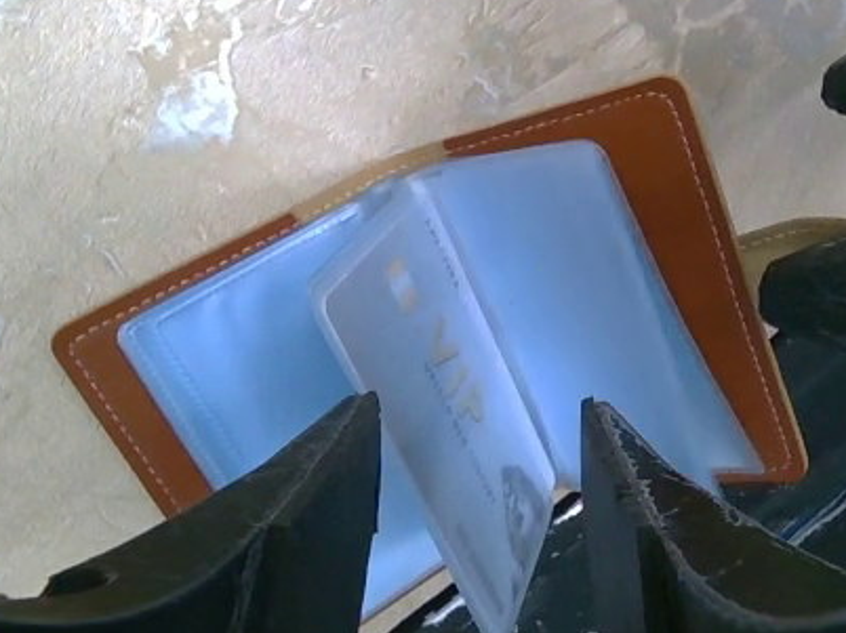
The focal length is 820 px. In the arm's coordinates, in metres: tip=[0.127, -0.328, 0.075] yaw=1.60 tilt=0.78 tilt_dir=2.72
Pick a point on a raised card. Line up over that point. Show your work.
Raised card: at (434, 377)
Where the gripper would land: (434, 378)
Offset right in the picture: about 0.001 m
Offset up in the picture: about 0.000 m
Picture right, in the arm's axes = (cos(yaw), sin(yaw)) = (cos(1.60), sin(1.60)) = (-0.029, 1.000)
Picture up, in the arm's axes = (-sin(yaw), cos(yaw)) = (-1.000, -0.029)
Move = offset right * picture right + offset up * picture up = 0.001 * (-0.029, 1.000) + 0.000 * (-1.000, -0.029) = (0.000, 0.001) m
New position = tip + move = (0.127, -0.328) + (0.000, 0.001) = (0.127, -0.327) m
Distance to move = sqrt(0.000^2 + 0.001^2) = 0.001 m
Lined up to begin with (within 0.02 m)? 0.001 < 0.02, so yes
